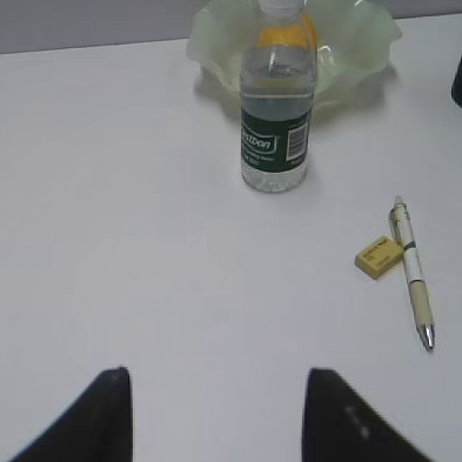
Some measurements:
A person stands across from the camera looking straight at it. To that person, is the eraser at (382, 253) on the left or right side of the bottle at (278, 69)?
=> left
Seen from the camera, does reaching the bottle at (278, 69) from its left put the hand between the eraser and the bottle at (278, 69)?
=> no
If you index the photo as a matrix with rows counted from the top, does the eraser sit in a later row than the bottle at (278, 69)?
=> yes
